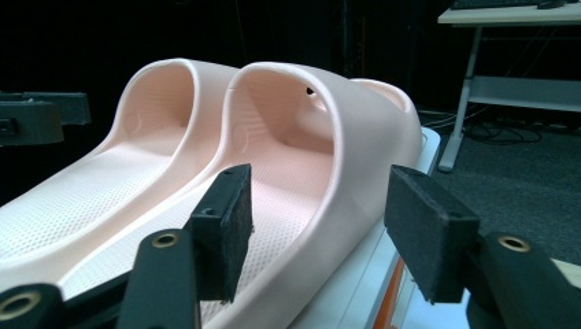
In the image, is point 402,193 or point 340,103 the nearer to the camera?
point 402,193

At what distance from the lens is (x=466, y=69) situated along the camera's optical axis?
1556 mm

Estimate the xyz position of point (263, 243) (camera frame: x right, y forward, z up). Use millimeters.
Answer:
(-11, 122, -32)

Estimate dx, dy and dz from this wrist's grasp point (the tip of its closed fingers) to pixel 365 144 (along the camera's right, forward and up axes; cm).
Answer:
(2.7, 3.1, 1.6)

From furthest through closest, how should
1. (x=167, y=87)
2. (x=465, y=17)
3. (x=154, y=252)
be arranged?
(x=465, y=17) → (x=167, y=87) → (x=154, y=252)

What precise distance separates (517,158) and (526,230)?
1.785ft

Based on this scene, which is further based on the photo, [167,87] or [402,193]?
[167,87]

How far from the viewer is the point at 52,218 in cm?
14.8

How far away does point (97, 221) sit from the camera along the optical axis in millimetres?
148

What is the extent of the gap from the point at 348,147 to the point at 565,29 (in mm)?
1881

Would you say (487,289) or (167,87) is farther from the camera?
(167,87)

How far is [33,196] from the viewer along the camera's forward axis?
0.546 feet

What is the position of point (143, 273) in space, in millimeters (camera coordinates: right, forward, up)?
(-27, 55, -20)

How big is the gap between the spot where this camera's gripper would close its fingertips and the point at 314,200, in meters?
0.037

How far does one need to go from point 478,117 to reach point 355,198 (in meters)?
2.115

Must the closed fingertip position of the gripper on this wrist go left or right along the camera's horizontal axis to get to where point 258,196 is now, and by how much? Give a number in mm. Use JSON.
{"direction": "left", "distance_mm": 25}

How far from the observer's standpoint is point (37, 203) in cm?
15.9

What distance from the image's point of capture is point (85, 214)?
15.2cm

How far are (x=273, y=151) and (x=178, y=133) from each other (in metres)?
0.100

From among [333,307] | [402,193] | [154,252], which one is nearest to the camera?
[154,252]

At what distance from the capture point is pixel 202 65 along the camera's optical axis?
195mm

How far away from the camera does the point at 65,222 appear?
0.481ft

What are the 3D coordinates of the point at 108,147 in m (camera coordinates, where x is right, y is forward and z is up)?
(-0.135, 0.220, 0.013)

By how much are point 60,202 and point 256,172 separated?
10.6cm

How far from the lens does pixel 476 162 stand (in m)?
1.588

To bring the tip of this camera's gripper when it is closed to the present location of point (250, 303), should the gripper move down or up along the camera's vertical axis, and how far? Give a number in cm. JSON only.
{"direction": "down", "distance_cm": 4.1}

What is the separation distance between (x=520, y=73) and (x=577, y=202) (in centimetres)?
72.5
